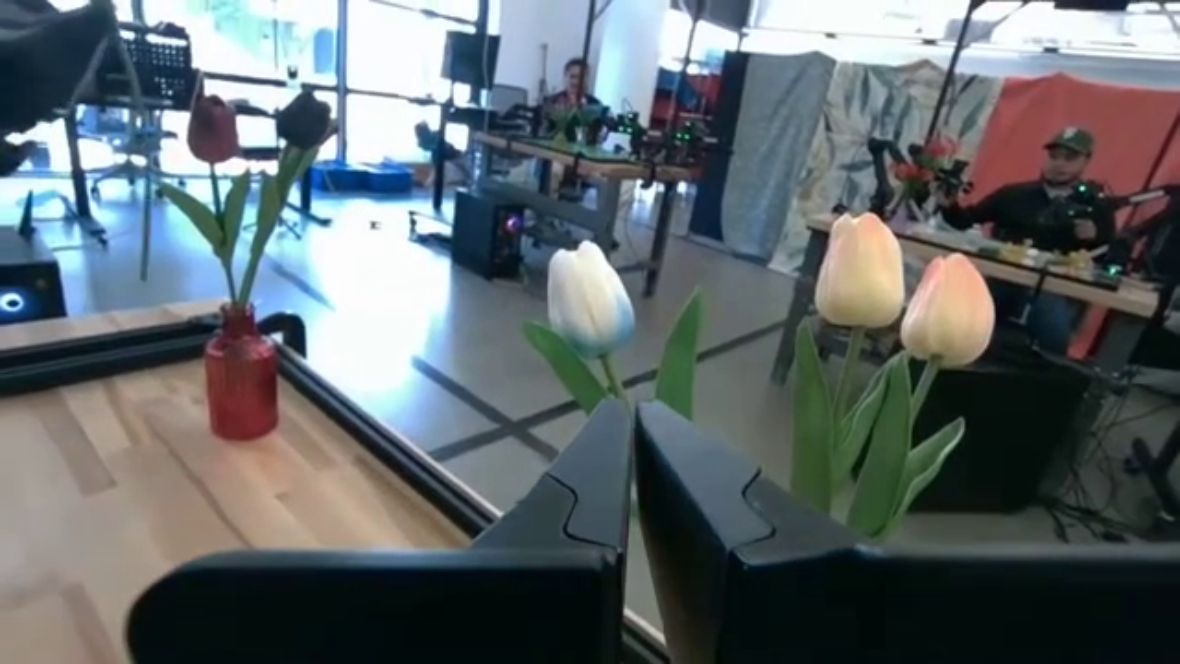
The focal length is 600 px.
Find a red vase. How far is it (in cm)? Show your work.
Position in the image: (240, 351)
Edges: (241, 307), (241, 439)
Size in pixels = 439 - 307 = 132 px
True size ≈ 12.7 cm
Distance from the camera = focal length × true size / size in pixels = 600 × 12.7 / 132 = 57.7 cm
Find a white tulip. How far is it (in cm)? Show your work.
Position in the image: (592, 314)
Edges: (560, 252), (610, 351)
Size in pixels = √((610 - 560)² + (351 - 252)²) = 111 px
True size ≈ 4.3 cm
Distance from the camera = focal length × true size / size in pixels = 600 × 4.3 / 111 = 23.2 cm
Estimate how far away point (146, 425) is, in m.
0.562
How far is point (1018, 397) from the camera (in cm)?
193.1
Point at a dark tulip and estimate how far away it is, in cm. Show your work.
Position in the image: (305, 126)
Edges: (288, 141), (326, 103)
Size in pixels = √((326 - 288)² + (141 - 103)²) = 54 px
True size ≈ 4.3 cm
Distance from the camera = focal length × true size / size in pixels = 600 × 4.3 / 54 = 47.8 cm
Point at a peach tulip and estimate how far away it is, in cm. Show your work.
Position in the image: (948, 321)
Edges: (937, 358), (969, 262)
Size in pixels = √((969 - 937)² + (358 - 262)²) = 101 px
True size ≈ 4.4 cm
Distance from the camera = focal length × true size / size in pixels = 600 × 4.4 / 101 = 26.1 cm
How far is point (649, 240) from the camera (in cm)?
400.0
